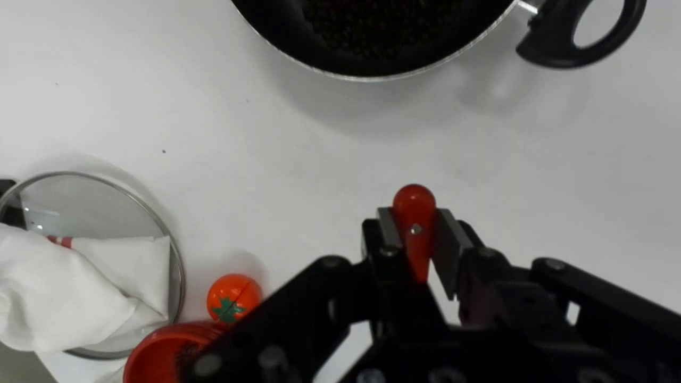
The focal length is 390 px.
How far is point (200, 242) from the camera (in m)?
0.46
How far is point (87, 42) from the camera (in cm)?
41.7
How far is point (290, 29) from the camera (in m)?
0.38
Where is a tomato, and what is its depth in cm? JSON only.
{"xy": [235, 293], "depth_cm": 43.1}
